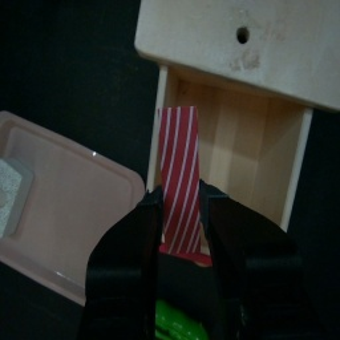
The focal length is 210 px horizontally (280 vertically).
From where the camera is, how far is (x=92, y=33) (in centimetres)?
26.1

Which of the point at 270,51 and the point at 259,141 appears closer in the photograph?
the point at 270,51

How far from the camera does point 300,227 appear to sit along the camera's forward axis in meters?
0.233

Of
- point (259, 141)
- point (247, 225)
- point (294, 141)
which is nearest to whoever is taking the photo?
point (247, 225)

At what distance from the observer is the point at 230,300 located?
0.331 ft

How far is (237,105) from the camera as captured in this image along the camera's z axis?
9.26 inches

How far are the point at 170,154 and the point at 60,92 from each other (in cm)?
21.2

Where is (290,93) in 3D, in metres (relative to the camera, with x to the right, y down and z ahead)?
(0.077, -0.037, 0.134)

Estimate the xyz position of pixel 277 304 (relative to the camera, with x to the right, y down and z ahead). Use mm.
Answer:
(35, 34, 68)

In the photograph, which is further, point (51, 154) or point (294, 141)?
point (51, 154)

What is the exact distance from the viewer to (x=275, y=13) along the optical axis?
13.3 cm

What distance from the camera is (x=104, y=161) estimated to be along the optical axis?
254 millimetres

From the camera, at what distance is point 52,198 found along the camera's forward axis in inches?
10.82

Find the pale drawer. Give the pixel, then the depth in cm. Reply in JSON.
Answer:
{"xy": [246, 154], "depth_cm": 23.5}

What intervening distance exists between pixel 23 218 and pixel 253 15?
321 mm

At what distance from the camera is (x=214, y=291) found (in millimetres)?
250

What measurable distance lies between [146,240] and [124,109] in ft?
0.648

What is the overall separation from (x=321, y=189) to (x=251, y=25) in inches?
6.77
